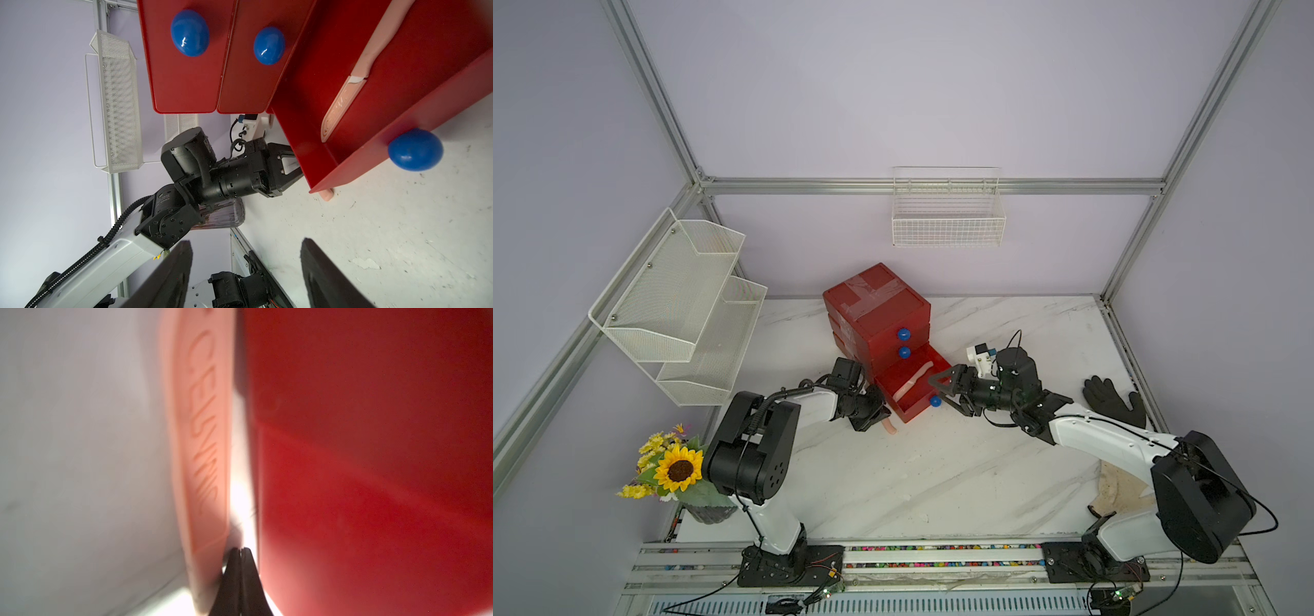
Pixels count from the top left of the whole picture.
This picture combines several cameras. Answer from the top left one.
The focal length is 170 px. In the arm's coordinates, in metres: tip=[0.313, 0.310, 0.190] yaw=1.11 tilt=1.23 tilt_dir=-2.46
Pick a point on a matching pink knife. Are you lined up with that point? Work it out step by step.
Matching pink knife: at (344, 106)
Spot straight below the gripper: (421, 207)
Error right in the picture ≈ -0.071 m
Error up in the picture ≈ 0.094 m
Picture right, in the arm's axes = (cos(yaw), sin(yaw)) = (cos(1.11), sin(1.11)) = (0.445, 0.896)
Picture up, in the arm's axes = (-sin(yaw), cos(yaw)) = (-0.896, 0.445)
Move = error right · picture right + error up · picture up = -0.071 · (0.445, 0.896) + 0.094 · (-0.896, 0.445) = (-0.116, -0.022) m
Goal = tip + move = (0.313, 0.310) + (-0.116, -0.022) = (0.197, 0.288) m
Length of the move = √((-0.116)² + (-0.022)²) = 0.118 m
Lined up (within 0.02 m)? 0.118 ≥ 0.02, so no
